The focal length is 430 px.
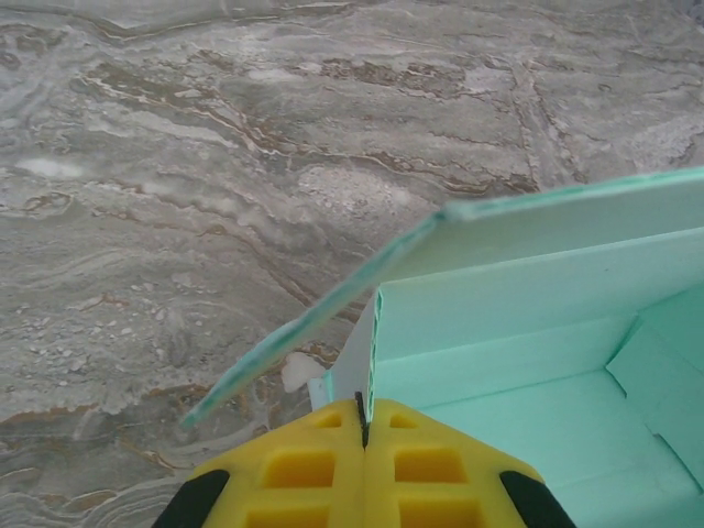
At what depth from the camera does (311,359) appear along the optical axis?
0.675ft

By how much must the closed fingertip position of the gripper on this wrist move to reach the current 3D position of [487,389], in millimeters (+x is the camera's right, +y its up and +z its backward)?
(62, -25, -114)

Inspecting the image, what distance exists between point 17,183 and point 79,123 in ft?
0.173

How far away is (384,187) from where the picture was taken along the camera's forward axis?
0.273 metres

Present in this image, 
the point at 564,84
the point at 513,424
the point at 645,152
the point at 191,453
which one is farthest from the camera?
the point at 564,84

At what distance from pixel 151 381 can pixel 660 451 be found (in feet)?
0.773

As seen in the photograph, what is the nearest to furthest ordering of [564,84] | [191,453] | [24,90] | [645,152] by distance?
[191,453] → [24,90] → [645,152] → [564,84]

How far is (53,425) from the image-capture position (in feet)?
0.564

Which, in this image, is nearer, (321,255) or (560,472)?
(560,472)

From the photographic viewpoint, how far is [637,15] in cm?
48.5

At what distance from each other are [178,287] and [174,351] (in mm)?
33

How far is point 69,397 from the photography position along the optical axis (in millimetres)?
178

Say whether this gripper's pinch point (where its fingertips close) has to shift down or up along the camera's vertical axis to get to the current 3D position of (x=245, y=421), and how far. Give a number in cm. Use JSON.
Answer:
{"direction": "down", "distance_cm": 3.3}

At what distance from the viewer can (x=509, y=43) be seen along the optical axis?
0.401 meters

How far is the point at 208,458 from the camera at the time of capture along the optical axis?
176 millimetres

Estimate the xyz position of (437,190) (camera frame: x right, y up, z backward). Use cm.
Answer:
(5.2, 4.8, -28.1)

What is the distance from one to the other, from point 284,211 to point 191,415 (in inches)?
4.70

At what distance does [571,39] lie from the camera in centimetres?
42.7

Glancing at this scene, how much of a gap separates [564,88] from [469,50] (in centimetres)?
9.0

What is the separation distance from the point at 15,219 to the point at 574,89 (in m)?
0.420

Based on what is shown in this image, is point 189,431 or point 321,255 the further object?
point 321,255

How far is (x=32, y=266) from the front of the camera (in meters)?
0.205

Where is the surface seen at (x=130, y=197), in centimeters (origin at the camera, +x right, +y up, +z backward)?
(-12.5, 3.7, -23.5)

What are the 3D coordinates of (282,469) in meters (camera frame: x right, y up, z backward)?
(-0.012, -0.034, -0.071)

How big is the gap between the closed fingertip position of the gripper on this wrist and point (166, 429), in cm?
12.3

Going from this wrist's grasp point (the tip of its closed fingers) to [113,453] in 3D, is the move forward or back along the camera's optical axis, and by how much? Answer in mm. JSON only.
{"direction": "forward", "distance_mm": 77}
